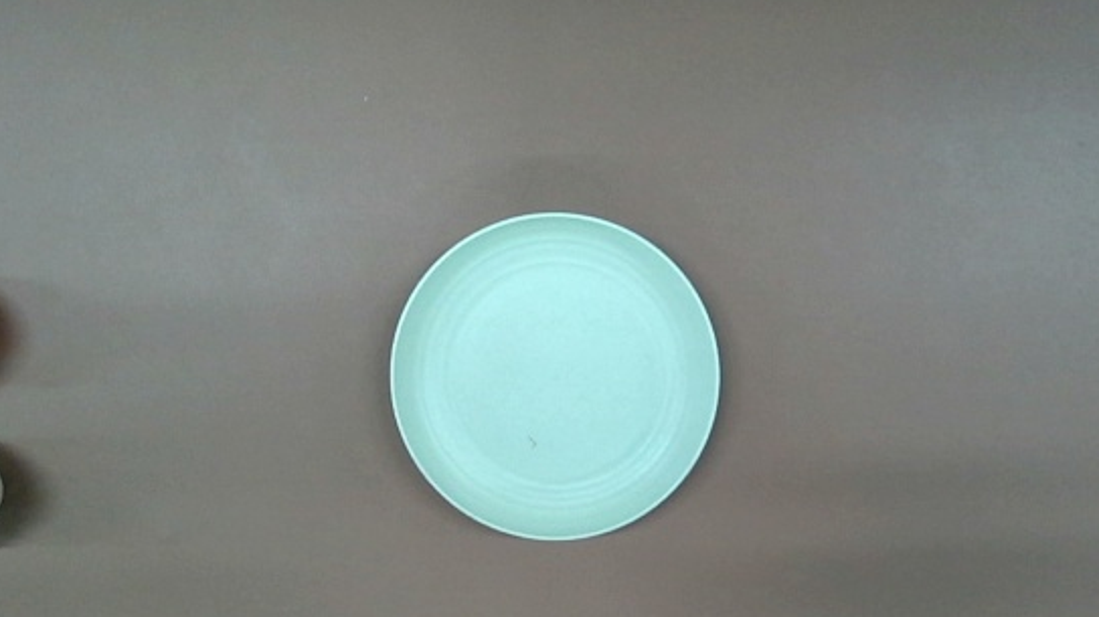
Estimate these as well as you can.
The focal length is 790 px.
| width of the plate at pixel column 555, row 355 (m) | 0.22 |
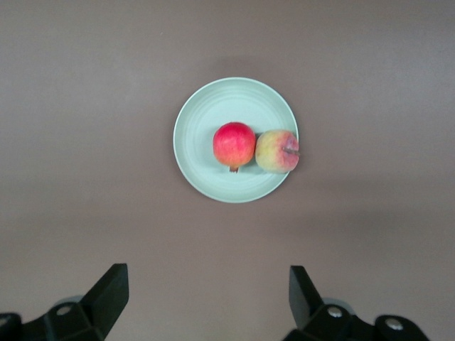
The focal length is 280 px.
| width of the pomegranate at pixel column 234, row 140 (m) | 0.08 |
